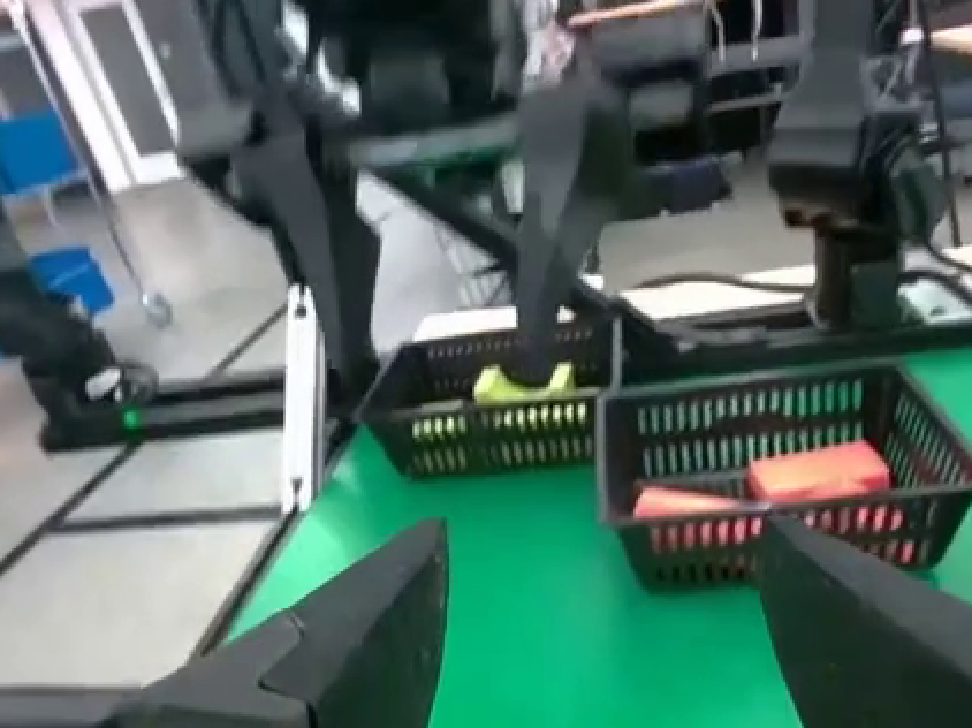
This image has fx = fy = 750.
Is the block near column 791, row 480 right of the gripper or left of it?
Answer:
right
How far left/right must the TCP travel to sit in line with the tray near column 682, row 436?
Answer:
right 67 millimetres
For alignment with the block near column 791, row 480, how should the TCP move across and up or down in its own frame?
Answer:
right 111 millimetres / down 94 millimetres
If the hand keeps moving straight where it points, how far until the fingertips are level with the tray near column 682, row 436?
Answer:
261 millimetres
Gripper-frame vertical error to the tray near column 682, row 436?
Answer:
down 88 millimetres
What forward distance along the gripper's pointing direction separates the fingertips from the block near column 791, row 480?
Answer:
221 millimetres
